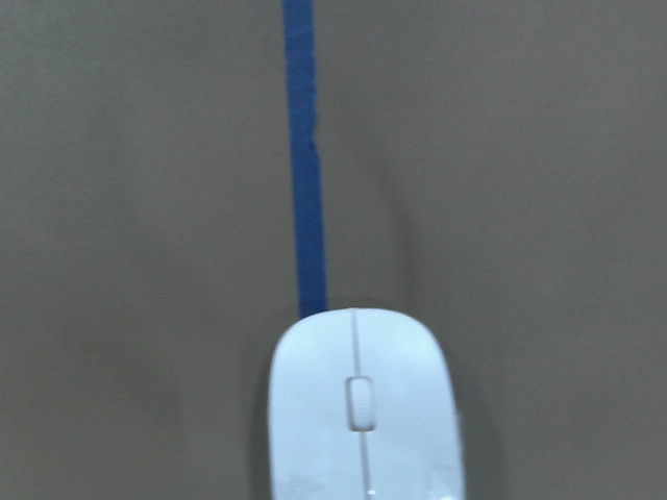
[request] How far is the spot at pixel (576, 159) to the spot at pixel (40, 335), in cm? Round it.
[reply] 20 cm
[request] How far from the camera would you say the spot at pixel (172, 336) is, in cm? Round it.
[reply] 17 cm
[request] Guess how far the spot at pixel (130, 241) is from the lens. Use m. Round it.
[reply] 0.17 m
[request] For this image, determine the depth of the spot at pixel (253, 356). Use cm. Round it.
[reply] 17 cm
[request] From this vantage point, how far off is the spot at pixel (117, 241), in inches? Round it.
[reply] 7 in
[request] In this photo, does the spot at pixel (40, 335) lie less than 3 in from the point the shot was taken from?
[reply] no
